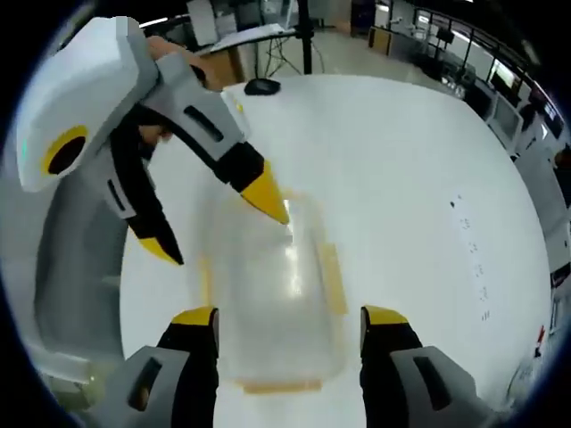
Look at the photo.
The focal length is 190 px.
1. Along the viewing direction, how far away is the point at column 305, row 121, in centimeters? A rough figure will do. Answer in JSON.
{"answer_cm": 34}
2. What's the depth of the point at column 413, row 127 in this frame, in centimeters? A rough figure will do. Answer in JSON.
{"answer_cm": 33}
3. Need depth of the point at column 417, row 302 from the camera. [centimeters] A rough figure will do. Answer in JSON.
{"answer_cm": 18}
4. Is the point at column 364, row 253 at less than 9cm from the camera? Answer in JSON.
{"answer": false}
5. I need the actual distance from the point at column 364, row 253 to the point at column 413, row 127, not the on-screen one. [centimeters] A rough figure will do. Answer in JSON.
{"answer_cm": 33}
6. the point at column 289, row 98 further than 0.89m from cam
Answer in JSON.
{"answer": false}
